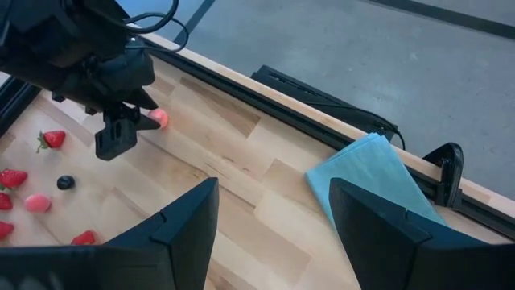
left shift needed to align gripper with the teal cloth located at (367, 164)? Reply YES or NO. NO.
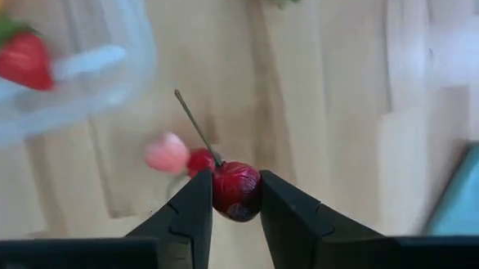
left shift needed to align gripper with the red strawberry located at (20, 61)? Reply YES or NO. YES.
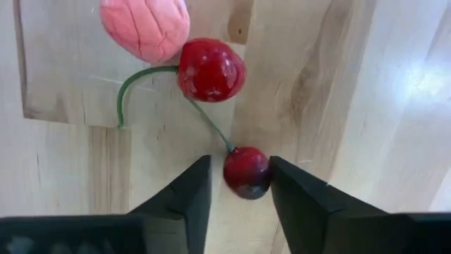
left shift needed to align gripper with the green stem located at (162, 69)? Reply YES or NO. YES.
